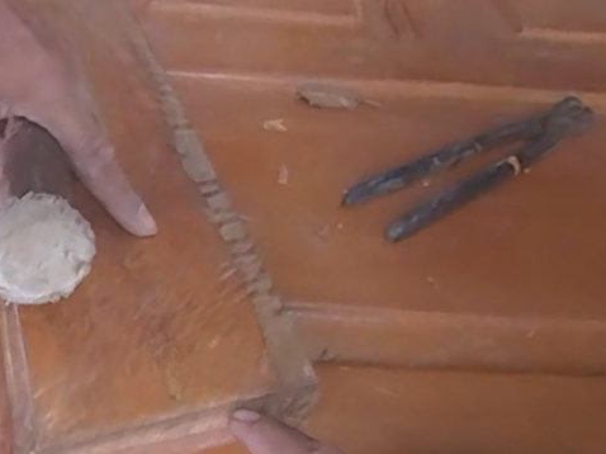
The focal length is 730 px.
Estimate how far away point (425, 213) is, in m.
0.489
